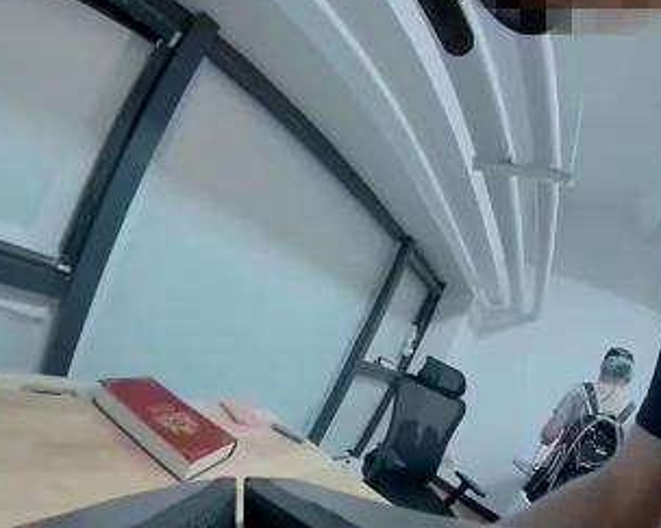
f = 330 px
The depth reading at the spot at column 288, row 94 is 1.226 metres.
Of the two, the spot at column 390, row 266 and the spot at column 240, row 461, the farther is the spot at column 390, row 266.
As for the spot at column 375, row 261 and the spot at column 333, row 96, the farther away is the spot at column 375, row 261.
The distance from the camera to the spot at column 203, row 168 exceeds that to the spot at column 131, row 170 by 0.276 metres.
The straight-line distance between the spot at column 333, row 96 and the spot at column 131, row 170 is 0.742 metres.
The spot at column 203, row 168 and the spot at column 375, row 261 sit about 1.317 metres from each other.
